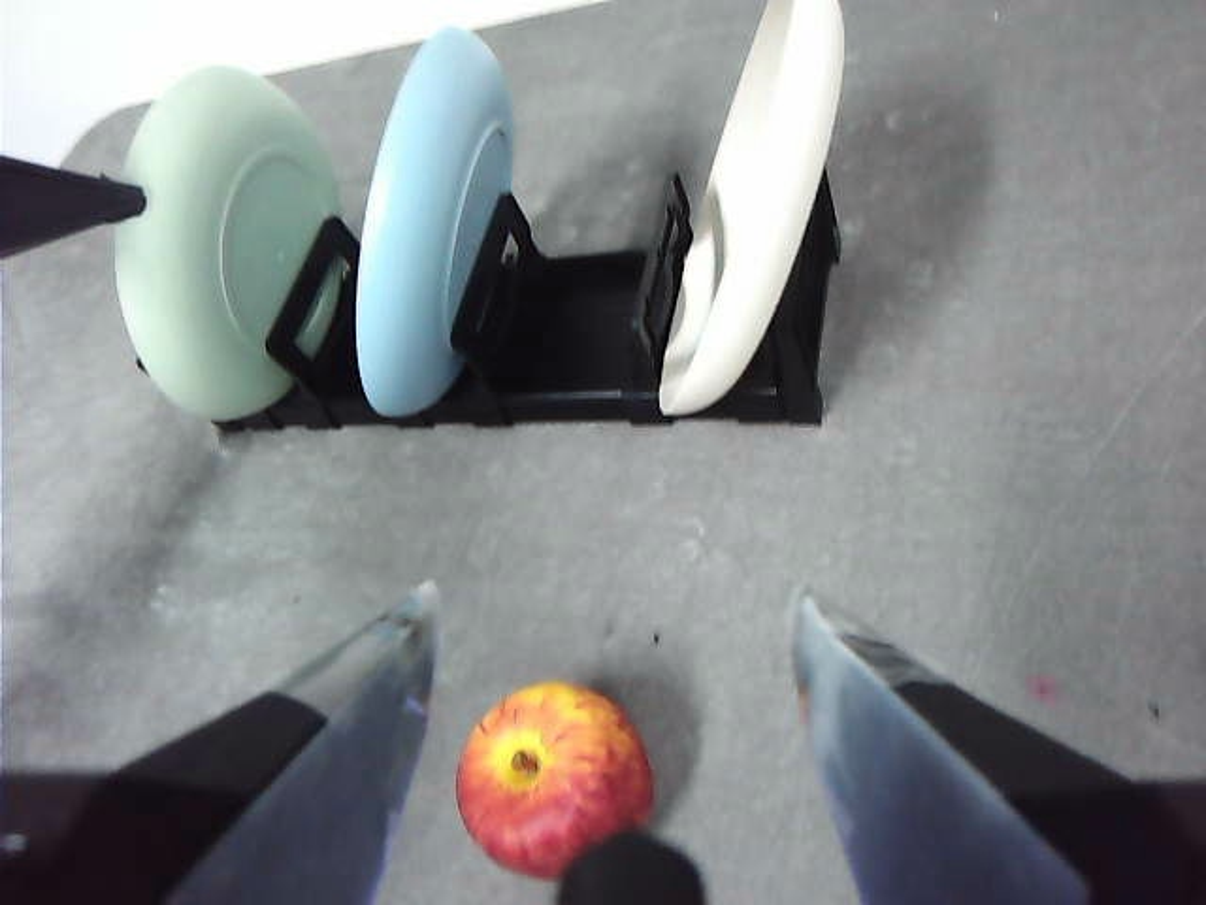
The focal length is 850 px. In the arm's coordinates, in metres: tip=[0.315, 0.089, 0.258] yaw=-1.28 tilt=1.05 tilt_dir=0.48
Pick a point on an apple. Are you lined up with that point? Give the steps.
Apple: at (554, 773)
Going straight down, the gripper lands at: (813, 894)
Error right in the picture ≈ -0.080 m
Error up in the picture ≈ 0.032 m
Picture right, in the arm's axes = (cos(yaw), sin(yaw)) = (cos(-1.28), sin(-1.28)) = (0.287, -0.958)
Picture up, in the arm's axes = (-sin(yaw), cos(yaw)) = (0.958, 0.287)
Move = error right × picture right + error up × picture up = -0.080 × (0.287, -0.958) + 0.032 × (0.958, 0.287) = (0.008, 0.086) m
New position = tip + move = (0.315, 0.089) + (0.008, 0.086) = (0.323, 0.175) m
Distance to move = √(0.008² + 0.086²) = 0.086 m
Lined up (within 0.02 m)? 0.086 ≥ 0.02, so no
